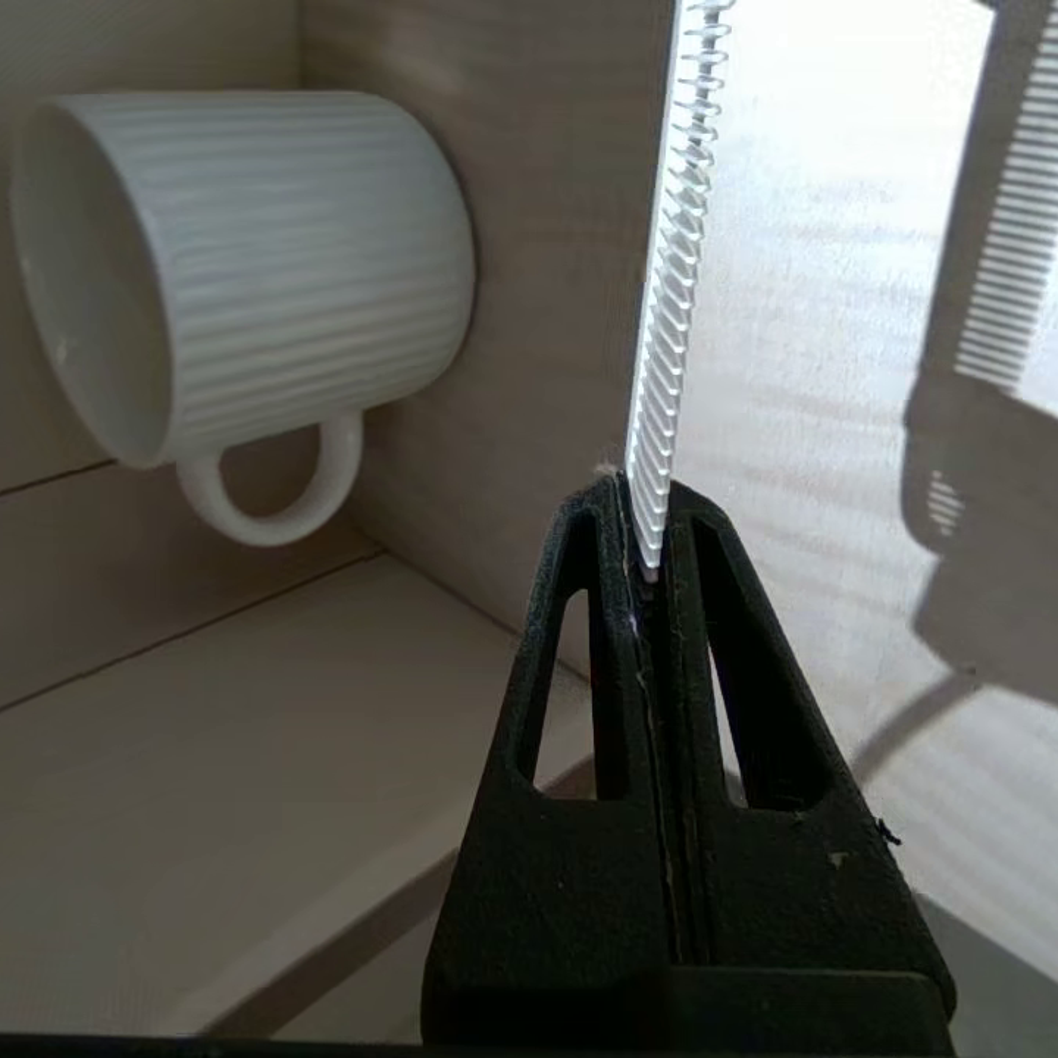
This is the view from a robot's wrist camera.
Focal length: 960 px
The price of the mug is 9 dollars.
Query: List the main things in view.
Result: A mug, a toothed strip, black gripper fingers, pale panels, shadows
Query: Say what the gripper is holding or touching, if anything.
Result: The gripper is holding a thin, clear or whitish strip with a row of teeth, like a comb.
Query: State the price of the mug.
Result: The mug costs 9 dollars.
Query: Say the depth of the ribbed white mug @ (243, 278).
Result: Around 8.9 inches.
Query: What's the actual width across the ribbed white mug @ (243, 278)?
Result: Around 4.8 inches.
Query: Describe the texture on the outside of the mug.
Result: The outside of the mug is covered in parallel raised ridges.
